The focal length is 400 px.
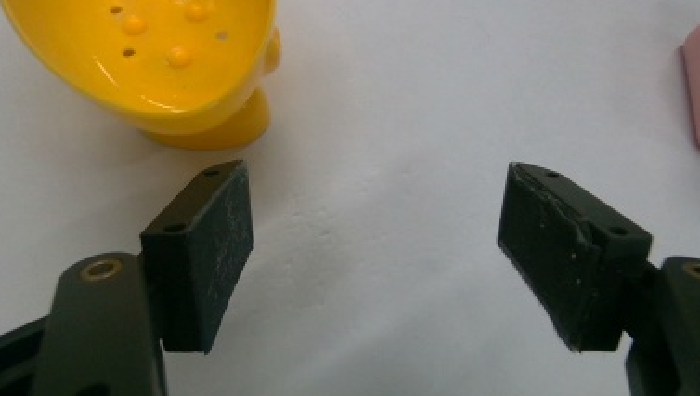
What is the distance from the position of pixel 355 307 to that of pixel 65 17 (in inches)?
5.03

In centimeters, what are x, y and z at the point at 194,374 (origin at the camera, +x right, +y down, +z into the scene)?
(-4.7, 5.3, 12.0)

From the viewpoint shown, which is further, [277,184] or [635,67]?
[635,67]

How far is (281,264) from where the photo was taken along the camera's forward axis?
13.7 centimetres

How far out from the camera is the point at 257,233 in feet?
0.461

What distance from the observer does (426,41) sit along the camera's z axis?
0.623 feet

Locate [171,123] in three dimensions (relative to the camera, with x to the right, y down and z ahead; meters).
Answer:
(-0.046, -0.019, 0.104)

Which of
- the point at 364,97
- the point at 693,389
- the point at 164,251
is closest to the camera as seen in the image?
the point at 693,389

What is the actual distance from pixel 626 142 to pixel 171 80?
0.193m

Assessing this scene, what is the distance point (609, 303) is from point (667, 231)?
0.406 feet

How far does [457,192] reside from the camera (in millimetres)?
159

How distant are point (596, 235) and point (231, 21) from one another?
13.1 cm

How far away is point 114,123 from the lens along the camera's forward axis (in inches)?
5.92

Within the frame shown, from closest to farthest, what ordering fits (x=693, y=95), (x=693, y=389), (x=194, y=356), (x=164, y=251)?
(x=693, y=389)
(x=164, y=251)
(x=194, y=356)
(x=693, y=95)

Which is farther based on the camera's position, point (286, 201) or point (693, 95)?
point (693, 95)

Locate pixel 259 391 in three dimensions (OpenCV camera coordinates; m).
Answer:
(-0.027, 0.058, 0.121)

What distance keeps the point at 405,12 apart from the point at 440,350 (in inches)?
6.07

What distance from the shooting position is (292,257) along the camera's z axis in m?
0.139

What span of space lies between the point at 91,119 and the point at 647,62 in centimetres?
26.0

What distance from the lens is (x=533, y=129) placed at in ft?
0.583

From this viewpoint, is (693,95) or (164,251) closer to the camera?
(164,251)

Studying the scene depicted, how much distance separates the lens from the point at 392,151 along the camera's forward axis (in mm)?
162

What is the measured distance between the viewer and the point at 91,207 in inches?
5.38
